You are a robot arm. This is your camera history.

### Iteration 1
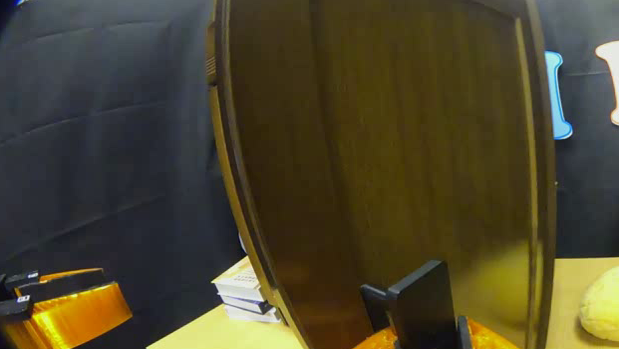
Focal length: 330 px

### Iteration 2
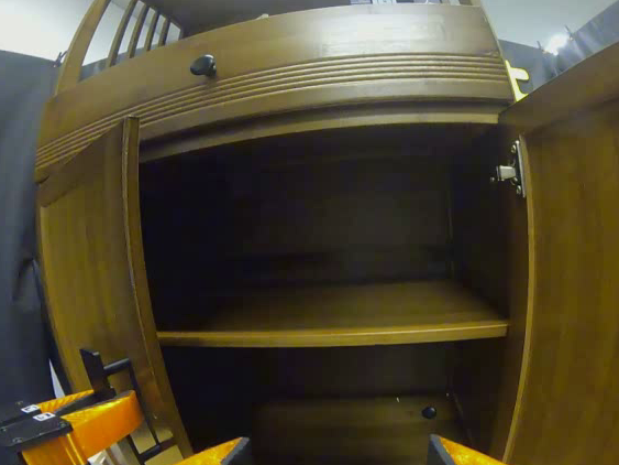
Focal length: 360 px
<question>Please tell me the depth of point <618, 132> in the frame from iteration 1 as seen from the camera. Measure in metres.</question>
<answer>About 0.565 meters.</answer>
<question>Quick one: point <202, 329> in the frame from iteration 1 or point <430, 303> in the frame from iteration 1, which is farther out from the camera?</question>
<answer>Point <202, 329> in the frame from iteration 1.</answer>
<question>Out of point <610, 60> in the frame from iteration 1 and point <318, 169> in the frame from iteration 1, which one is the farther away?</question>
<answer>Point <610, 60> in the frame from iteration 1.</answer>
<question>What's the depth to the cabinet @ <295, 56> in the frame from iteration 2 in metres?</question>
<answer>About 0.301 meters.</answer>
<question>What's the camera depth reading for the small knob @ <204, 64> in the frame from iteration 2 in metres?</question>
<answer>About 0.302 meters.</answer>
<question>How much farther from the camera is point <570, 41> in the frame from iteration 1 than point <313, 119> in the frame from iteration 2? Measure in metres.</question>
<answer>0.321 meters.</answer>
